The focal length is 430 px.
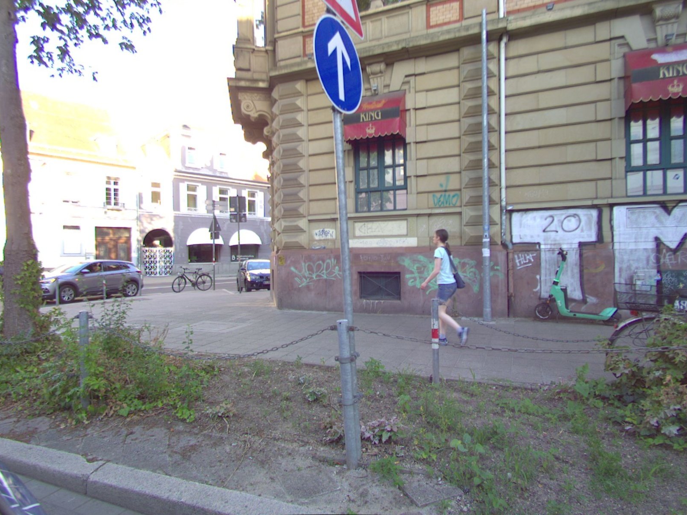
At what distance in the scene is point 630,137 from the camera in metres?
7.08

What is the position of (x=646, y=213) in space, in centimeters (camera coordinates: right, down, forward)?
(487, -70, 698)

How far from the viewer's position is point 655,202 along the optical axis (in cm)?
689

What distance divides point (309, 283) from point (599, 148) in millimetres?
5782

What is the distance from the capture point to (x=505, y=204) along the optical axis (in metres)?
7.72

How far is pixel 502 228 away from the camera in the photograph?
7.71 meters

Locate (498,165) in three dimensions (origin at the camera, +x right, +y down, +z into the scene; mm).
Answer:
(2771, -1610, 7701)

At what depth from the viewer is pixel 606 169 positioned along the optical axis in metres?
7.19

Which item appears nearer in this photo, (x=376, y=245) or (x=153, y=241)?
(x=376, y=245)

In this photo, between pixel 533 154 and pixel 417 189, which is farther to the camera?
pixel 417 189

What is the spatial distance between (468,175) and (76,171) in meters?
30.3

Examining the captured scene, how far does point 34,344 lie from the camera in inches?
211

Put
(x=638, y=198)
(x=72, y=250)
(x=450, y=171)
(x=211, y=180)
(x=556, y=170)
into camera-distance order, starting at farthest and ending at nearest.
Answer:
(x=211, y=180) > (x=72, y=250) > (x=450, y=171) > (x=556, y=170) > (x=638, y=198)

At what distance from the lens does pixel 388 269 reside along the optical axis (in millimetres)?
8403

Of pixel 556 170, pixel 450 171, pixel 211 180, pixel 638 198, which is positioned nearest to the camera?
pixel 638 198

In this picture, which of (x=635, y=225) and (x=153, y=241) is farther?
(x=153, y=241)

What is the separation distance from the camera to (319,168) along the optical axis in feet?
30.1

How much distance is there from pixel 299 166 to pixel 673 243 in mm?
6748

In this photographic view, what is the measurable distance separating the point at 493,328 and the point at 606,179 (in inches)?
122

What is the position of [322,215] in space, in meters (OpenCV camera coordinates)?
(-0.46, -0.88, 9.19)

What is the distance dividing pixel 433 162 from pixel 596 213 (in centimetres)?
291

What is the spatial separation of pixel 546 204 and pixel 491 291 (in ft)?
5.73

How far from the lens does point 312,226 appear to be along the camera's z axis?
9258 mm
